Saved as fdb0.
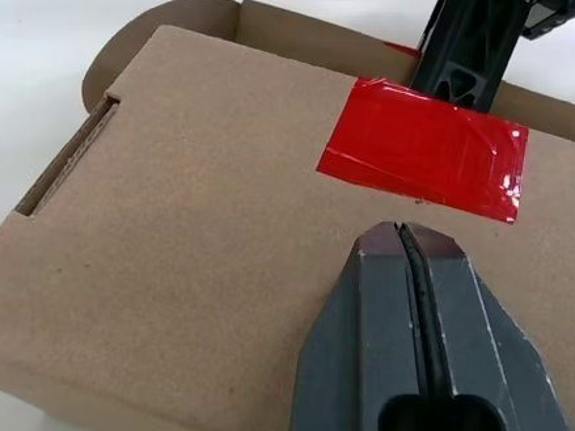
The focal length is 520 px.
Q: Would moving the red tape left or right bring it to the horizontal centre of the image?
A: left
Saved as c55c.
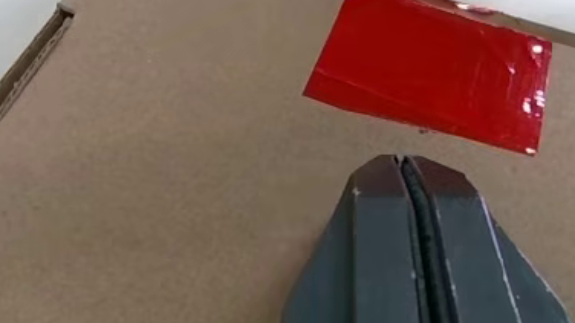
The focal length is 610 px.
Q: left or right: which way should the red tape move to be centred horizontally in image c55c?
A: left
